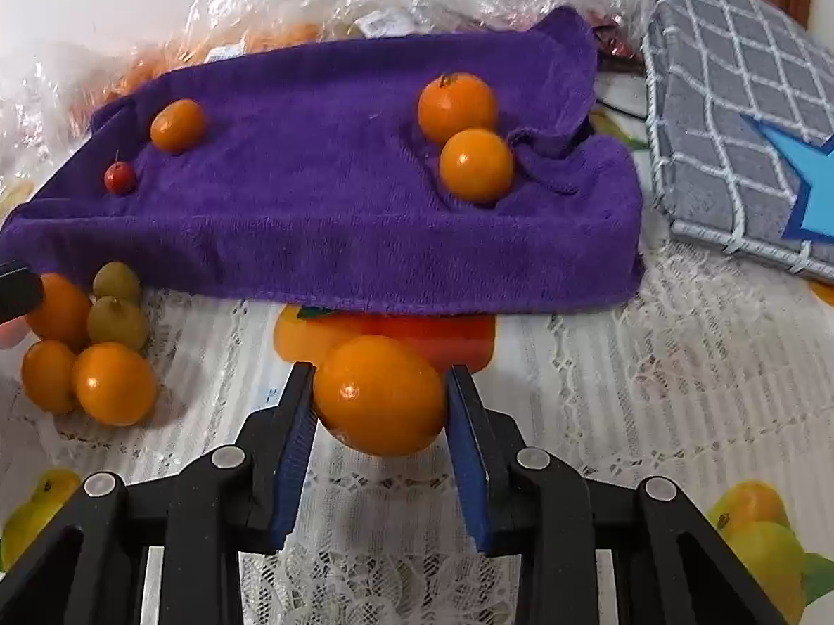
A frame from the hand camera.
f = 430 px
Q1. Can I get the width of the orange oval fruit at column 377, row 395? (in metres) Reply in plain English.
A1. The true width of the orange oval fruit at column 377, row 395 is 0.03 m.

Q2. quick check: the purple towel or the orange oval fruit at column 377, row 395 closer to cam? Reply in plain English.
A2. Of the purple towel and the orange oval fruit at column 377, row 395, the one in front from the camera's view is the orange oval fruit.

